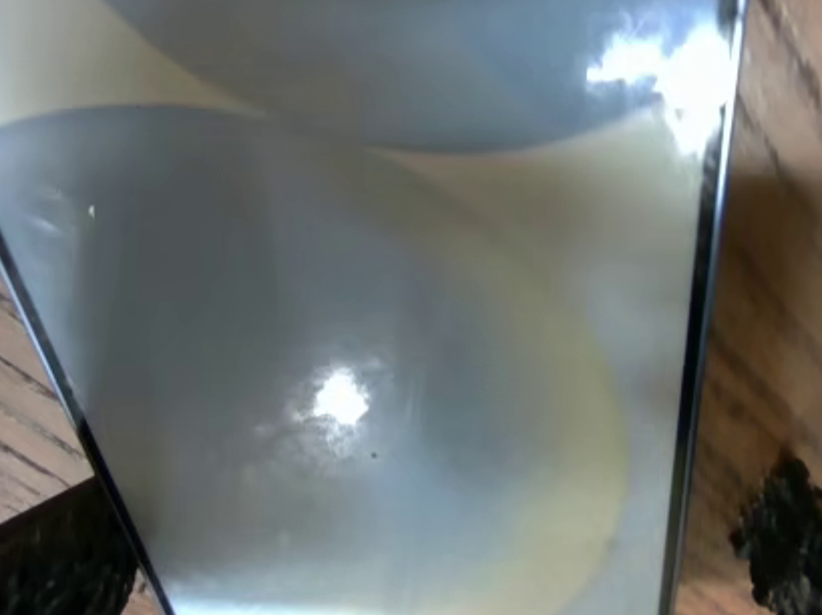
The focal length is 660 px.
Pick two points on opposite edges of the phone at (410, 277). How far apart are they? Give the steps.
Real span ≈ 8.3 cm
Edges: (7, 277), (712, 277)
Span in pixels = 712 − 7 = 705 px
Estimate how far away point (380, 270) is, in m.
0.073
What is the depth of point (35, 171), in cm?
6.9
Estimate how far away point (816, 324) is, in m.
0.081
